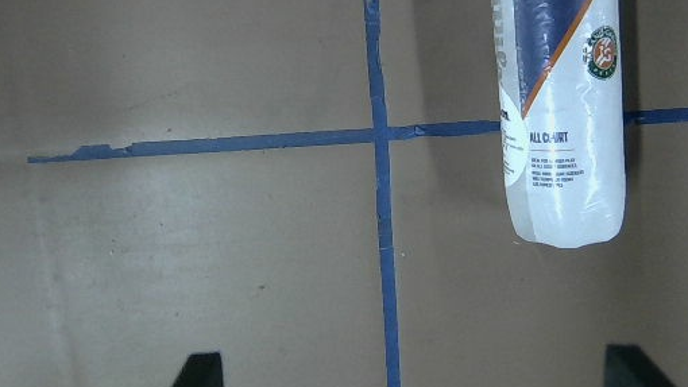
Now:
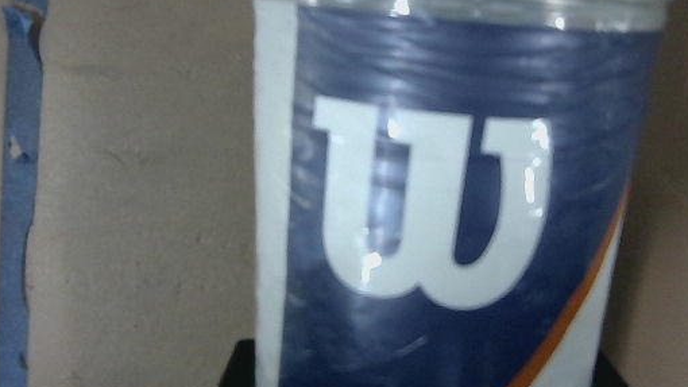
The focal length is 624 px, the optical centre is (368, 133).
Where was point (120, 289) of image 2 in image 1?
[422, 56]
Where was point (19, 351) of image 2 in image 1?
[381, 96]
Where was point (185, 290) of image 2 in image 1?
[451, 51]
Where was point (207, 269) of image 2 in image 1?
[459, 38]
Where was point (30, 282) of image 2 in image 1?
[382, 62]
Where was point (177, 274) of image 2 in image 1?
[446, 43]
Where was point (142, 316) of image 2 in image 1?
[434, 68]
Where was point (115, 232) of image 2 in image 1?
[416, 29]
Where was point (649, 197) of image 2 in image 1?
out of view
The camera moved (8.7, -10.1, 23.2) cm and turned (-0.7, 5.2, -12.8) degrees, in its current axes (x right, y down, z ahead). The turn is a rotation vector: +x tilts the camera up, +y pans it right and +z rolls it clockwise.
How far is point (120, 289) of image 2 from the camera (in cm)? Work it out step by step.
In image 1: (422, 56)
Lens distortion: small
Corrected for the turn = (422, 56) rotated by (0.7, -5.2, 12.8) degrees = (382, 56)
Shift in x = 382 − 120 = 262 px
Pixels from centre = 382 − 368 = 14 px
Depth = (focal length × move right − pixels from centre × move ahead) / shift = (624 × 8.7 − 14 × 23.2) / 262 = (5428.8 − 324.8) / 262 = 5104 / 262 = 19.5 cm
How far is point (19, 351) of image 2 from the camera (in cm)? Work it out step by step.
In image 1: (381, 96)
Lens distortion: small
Corrected for the turn = (381, 96) rotated by (0.7, -5.2, 12.8) degrees = (334, 86)
Shift in x = 334 − 19 = 315 px
Pixels from centre = 334 − 368 = -34 px
Depth = (focal length × move right − pixels from centre × move ahead) / shift = (624 × 8.7 − (-34) × 23.2) / 315 = (5428.8 − (-788.8)) / 315 = 6217.6 / 315 = 19.7 cm
